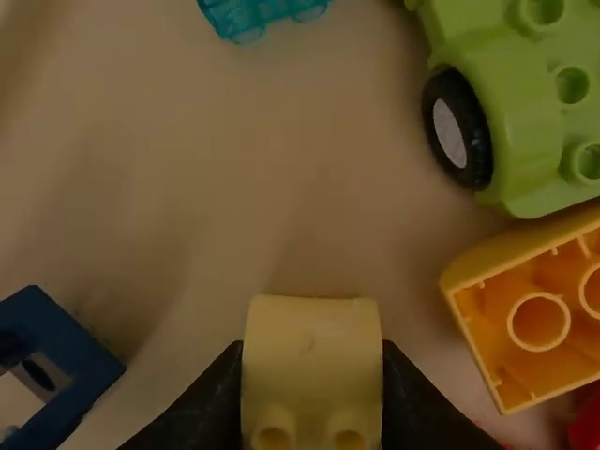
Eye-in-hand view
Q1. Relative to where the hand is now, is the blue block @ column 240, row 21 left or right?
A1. left

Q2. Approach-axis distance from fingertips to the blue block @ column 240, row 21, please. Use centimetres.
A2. 3.3

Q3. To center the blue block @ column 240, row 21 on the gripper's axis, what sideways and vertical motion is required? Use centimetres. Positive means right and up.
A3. [-1.7, 7.9]

